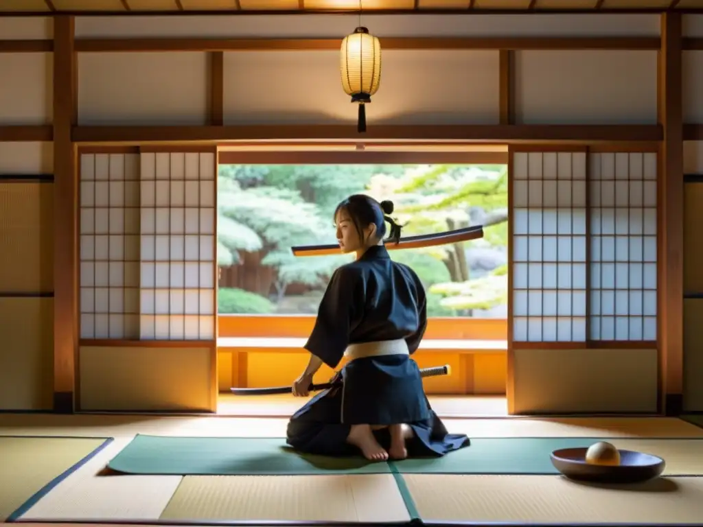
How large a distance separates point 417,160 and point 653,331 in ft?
9.27

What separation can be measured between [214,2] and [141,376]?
2.46m

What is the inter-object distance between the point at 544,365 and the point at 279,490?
2642mm

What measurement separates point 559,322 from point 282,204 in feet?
19.4

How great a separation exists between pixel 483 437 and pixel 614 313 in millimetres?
1548

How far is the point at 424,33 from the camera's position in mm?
5562

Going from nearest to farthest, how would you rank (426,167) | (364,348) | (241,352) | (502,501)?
(502,501) → (364,348) → (241,352) → (426,167)

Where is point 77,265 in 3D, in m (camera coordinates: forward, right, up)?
(5.66, -1.81, -0.02)

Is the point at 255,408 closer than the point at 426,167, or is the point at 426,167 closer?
the point at 255,408

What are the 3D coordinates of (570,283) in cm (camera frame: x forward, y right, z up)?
(565, 145, -13)

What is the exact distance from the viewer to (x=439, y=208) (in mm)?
10586

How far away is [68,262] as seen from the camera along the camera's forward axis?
18.2ft

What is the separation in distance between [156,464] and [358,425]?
0.95 metres

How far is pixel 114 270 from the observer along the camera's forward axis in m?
5.72

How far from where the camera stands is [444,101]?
560 centimetres

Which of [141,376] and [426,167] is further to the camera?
[426,167]

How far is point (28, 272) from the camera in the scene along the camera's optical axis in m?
5.63

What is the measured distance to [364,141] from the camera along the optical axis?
5.57 metres

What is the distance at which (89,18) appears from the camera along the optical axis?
5.61m

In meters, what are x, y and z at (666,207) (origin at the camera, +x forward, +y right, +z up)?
(5.52, 2.03, 0.36)

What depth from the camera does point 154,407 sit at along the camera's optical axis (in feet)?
18.3

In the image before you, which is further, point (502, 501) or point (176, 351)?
point (176, 351)

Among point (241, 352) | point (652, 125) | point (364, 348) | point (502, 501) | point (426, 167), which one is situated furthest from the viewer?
point (426, 167)
